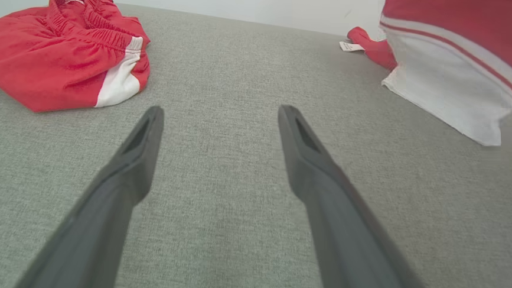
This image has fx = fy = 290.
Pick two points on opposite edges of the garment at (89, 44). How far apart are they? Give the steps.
True size: about 15.8 cm
Edges: (0, 87), (138, 21)
Size in the image = sqrt((138 - 0)^2 + (87 - 21)^2) = 153 px
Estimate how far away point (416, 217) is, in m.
0.20
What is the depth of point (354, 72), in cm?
34.6
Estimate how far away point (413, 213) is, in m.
0.21
